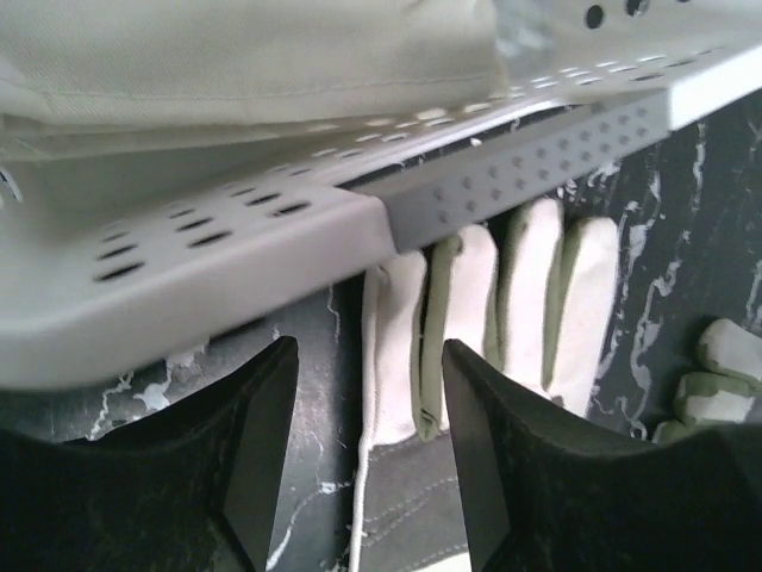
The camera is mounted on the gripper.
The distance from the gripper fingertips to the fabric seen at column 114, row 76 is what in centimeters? 9.8 cm.
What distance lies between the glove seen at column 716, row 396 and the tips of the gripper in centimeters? 27.6 cm.
